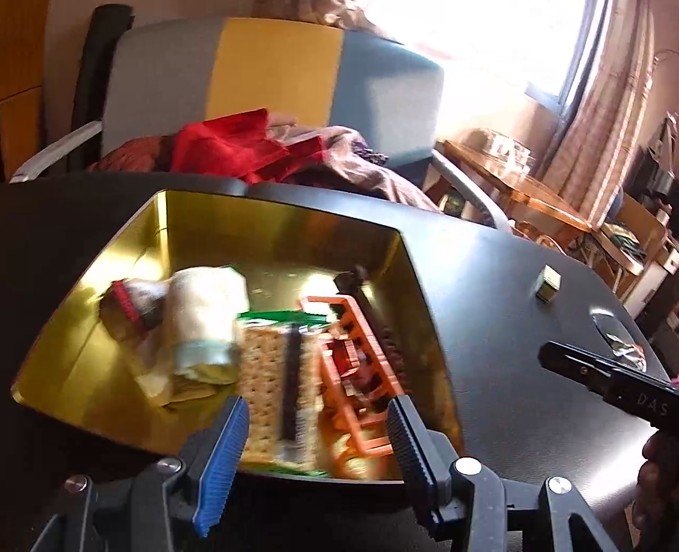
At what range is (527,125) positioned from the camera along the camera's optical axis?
1341 millimetres

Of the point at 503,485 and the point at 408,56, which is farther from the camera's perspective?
the point at 408,56

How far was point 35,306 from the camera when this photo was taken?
0.22 m

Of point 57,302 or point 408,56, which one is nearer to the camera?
point 57,302

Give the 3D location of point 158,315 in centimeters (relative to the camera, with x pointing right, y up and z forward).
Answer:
(-11.3, -2.3, 18.2)

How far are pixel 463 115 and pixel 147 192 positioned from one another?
1.37 meters

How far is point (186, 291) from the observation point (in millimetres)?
180

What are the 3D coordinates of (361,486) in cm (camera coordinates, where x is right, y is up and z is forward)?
(1.3, -10.6, 14.3)

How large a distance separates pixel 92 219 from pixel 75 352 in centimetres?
25.4

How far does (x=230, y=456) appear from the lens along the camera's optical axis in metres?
0.08

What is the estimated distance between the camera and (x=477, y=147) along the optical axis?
138.4cm

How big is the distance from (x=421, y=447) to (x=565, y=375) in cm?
15.0

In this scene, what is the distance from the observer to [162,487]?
0.06 metres

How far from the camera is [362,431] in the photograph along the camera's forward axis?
7.16 inches

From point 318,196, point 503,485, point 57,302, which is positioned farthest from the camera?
point 318,196

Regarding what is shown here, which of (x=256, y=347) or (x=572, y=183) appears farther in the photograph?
(x=572, y=183)

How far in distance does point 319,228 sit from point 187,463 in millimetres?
310

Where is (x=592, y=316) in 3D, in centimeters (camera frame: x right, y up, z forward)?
(48.4, -5.9, 48.7)

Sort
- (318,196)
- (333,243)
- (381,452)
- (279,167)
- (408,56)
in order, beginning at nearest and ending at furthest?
(381,452) → (333,243) → (318,196) → (279,167) → (408,56)

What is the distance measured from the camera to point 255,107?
35.34 inches

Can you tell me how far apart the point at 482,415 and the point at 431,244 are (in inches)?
11.38

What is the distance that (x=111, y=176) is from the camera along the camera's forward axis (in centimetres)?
45.7

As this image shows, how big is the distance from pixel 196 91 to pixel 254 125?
263 millimetres
